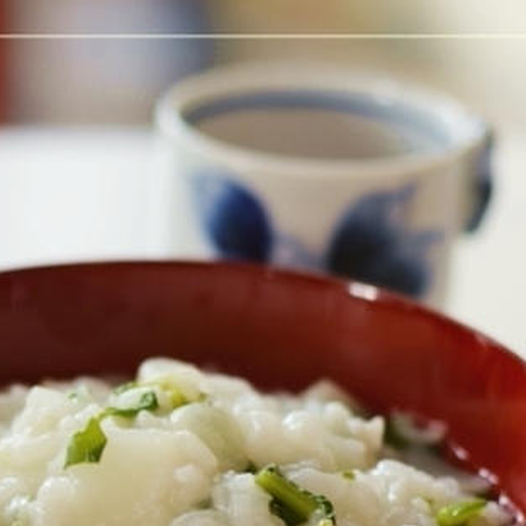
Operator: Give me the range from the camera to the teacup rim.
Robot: About 550mm.
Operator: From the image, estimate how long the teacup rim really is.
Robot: About 74mm.
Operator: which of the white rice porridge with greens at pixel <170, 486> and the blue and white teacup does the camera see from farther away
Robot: The blue and white teacup.
